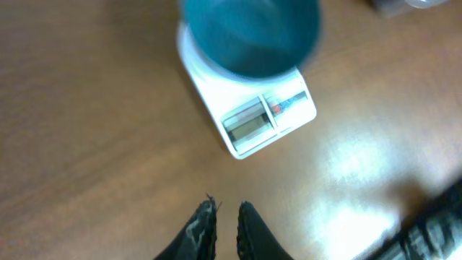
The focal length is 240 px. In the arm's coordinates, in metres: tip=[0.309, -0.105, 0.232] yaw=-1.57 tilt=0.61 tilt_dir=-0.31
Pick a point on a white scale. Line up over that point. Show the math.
White scale: at (260, 108)
Going straight down, the gripper lands at: (194, 173)
Error right in the picture ≈ 0.092 m
Error up in the picture ≈ 0.095 m
Picture right, in the arm's axes = (cos(yaw), sin(yaw)) = (cos(-1.57), sin(-1.57)) = (0.001, -1.000)
Picture up, in the arm's axes = (-sin(yaw), cos(yaw)) = (1.000, 0.001)
Move = error right × picture right + error up × picture up = 0.092 × (0.001, -1.000) + 0.095 × (1.000, 0.001) = (0.095, -0.092) m
Goal = tip + move = (0.309, -0.105) + (0.095, -0.092) = (0.404, -0.197) m
Distance to move = √(0.095² + (-0.092)²) = 0.132 m
Already lined up (within 0.02 m)? 0.132 ≥ 0.02, so no
